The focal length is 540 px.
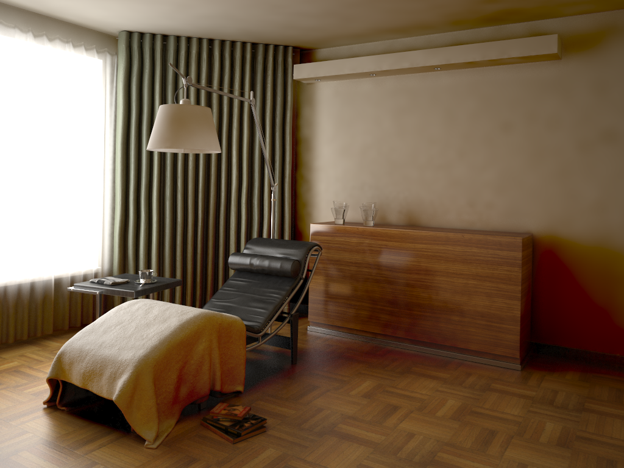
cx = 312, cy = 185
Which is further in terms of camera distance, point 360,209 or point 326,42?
point 326,42

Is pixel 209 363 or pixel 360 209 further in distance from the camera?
pixel 360 209

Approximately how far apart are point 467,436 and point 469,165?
2.17 meters

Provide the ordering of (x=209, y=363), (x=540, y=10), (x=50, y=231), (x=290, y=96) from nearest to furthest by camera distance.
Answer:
(x=209, y=363) → (x=540, y=10) → (x=50, y=231) → (x=290, y=96)

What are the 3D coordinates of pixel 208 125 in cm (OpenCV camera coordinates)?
(-62, -36, 324)

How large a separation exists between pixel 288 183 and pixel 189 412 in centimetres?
240

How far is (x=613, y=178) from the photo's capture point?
147 inches

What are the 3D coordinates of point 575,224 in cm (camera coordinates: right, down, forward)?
(188, 28, 384)

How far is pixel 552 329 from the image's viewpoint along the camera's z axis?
3.92 meters

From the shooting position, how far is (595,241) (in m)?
3.78

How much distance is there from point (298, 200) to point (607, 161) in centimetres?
258

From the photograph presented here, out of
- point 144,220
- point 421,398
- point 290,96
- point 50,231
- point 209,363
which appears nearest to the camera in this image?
point 209,363

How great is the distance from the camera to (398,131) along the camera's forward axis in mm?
4555

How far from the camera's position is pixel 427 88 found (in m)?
4.43

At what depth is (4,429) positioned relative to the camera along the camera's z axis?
261cm

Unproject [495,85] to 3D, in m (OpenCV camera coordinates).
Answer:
(1.41, -0.77, 4.15)

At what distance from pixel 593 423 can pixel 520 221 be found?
1.56m

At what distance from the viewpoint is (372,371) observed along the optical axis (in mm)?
3544

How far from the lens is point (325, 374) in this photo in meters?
3.47

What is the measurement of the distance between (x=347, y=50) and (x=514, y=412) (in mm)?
3182

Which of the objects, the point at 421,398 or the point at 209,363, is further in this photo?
the point at 421,398

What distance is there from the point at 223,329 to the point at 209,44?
8.96 feet

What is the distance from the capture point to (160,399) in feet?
8.67
